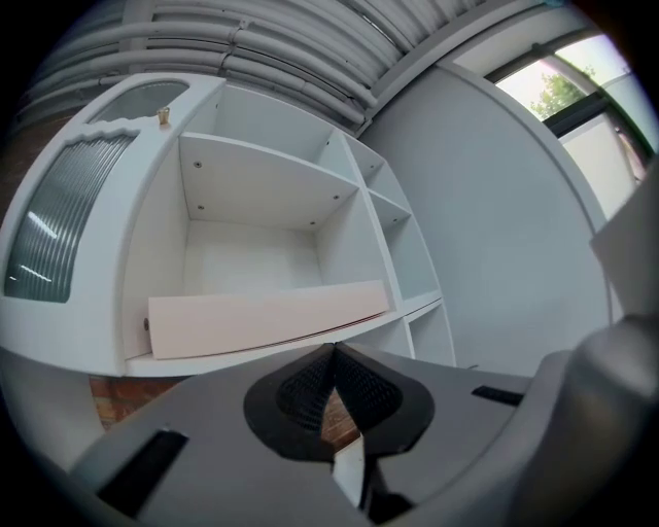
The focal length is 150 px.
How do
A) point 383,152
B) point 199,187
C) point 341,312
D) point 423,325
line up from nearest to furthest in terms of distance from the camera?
point 341,312, point 199,187, point 423,325, point 383,152

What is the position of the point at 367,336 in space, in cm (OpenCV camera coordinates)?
(9.0, 18.3, 37.0)

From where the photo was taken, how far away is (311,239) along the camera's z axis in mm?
527

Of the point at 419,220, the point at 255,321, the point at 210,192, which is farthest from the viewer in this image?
the point at 419,220

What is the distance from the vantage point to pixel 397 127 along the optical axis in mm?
883

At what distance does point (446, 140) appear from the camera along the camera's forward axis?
25.60 inches

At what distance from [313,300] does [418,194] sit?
97.2cm

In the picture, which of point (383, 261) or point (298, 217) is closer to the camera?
point (383, 261)

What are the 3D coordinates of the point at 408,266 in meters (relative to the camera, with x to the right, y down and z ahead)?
(0.288, 0.008, 0.551)

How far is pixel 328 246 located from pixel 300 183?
205 mm

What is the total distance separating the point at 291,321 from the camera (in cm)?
17.0

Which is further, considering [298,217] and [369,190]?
[298,217]

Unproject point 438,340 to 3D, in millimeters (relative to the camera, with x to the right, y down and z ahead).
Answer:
(369, 265, 447)

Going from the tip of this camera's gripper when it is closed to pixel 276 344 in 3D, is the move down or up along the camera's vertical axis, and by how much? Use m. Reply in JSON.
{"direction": "down", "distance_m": 0.035}

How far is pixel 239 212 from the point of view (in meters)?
0.355

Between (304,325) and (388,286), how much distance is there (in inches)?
7.88

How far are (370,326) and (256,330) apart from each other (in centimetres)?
16.7

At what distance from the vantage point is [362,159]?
0.595 metres

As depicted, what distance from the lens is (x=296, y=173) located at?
0.951 ft

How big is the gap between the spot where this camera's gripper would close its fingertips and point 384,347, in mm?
283

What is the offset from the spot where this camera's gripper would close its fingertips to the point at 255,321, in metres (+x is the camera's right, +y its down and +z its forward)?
(-0.087, 0.007, 0.039)

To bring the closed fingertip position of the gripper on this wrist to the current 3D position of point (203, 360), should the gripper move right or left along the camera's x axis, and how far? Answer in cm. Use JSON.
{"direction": "left", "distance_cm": 13.0}

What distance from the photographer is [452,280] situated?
69.7 cm

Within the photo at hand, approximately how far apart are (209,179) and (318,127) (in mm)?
416

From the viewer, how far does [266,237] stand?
1.423ft

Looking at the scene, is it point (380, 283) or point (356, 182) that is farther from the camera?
point (356, 182)

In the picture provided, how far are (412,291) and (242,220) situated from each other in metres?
0.605
